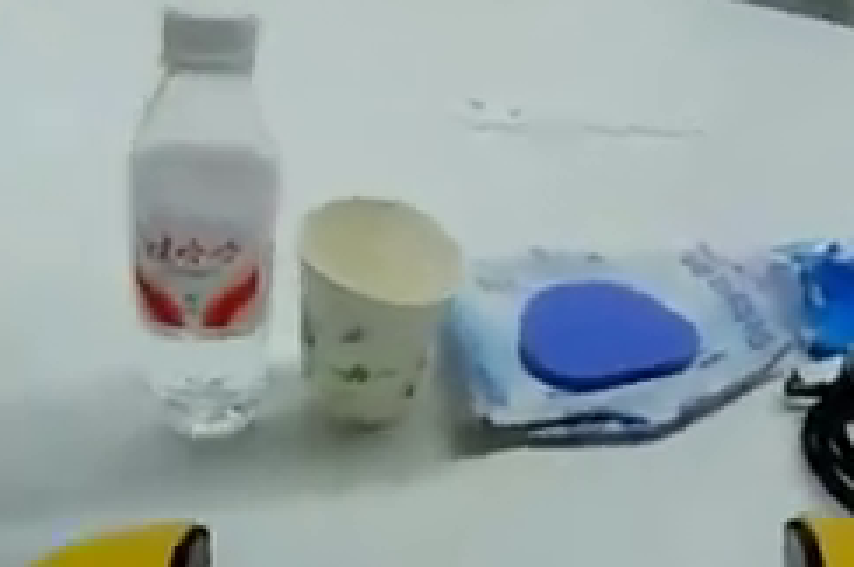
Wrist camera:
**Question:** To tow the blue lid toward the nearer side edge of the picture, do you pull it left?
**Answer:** no

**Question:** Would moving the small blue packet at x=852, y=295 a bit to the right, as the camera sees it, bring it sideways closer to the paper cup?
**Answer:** no

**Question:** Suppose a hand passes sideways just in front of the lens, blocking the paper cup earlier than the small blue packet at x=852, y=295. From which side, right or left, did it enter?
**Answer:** left

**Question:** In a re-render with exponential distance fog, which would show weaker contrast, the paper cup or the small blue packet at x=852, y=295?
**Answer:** the small blue packet

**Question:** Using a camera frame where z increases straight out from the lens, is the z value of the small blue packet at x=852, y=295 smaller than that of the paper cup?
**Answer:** no

